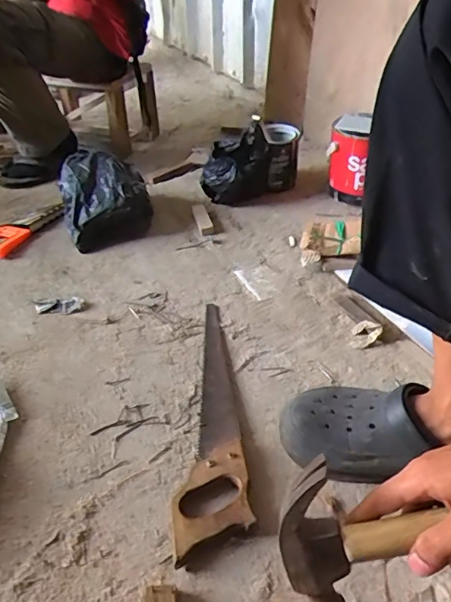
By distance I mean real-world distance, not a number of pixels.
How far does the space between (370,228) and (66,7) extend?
952 millimetres

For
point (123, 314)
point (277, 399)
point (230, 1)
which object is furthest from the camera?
point (230, 1)

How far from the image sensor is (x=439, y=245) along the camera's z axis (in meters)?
0.46

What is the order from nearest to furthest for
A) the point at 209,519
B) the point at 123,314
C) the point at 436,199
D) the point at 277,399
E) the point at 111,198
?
the point at 436,199 → the point at 209,519 → the point at 277,399 → the point at 123,314 → the point at 111,198

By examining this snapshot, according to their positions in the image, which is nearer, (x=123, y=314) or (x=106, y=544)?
(x=106, y=544)

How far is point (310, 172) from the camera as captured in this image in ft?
4.26

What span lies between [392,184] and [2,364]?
24.49 inches

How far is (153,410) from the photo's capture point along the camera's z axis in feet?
2.29

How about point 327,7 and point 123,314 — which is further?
point 327,7

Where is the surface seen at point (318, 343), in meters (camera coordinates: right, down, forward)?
(0.148, 0.067, 0.794)

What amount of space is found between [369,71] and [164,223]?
2.085 feet

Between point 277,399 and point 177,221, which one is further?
point 177,221

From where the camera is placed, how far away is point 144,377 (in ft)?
2.43

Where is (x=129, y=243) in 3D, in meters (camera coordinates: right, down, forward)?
(-0.197, -0.117, 1.021)

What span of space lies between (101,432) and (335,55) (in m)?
1.08

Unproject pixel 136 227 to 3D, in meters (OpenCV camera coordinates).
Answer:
(-0.182, -0.149, 1.013)

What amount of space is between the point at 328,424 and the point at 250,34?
1.76 metres

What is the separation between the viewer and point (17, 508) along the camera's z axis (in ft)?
1.95

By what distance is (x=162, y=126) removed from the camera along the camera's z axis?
159.6cm

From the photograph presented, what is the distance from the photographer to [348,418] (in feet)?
1.94

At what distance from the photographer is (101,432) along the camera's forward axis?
0.67 m

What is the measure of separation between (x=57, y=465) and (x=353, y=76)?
110.1cm

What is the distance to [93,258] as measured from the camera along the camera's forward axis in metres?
0.98
